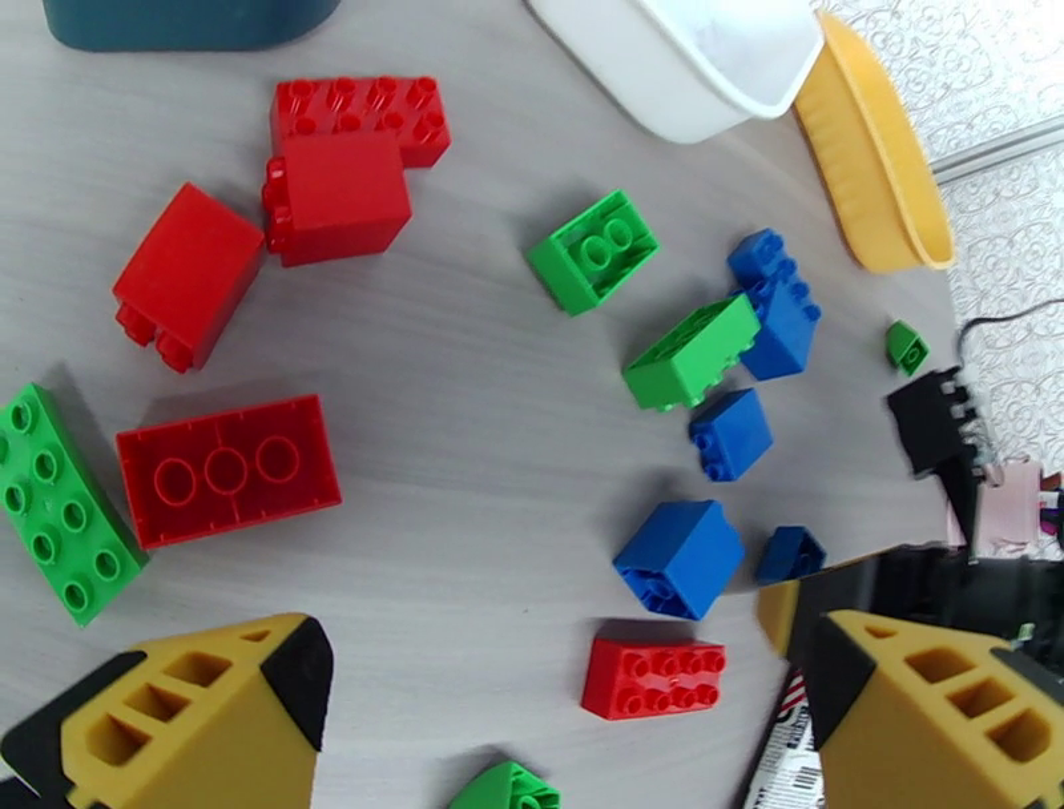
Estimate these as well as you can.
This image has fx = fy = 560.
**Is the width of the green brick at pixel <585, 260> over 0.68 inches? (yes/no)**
Yes.

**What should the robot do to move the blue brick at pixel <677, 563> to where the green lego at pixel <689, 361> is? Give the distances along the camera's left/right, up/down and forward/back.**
0.3 inches right, 3.0 inches up, 0.8 inches forward.

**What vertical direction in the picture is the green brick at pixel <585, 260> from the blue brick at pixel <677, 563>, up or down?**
Up.

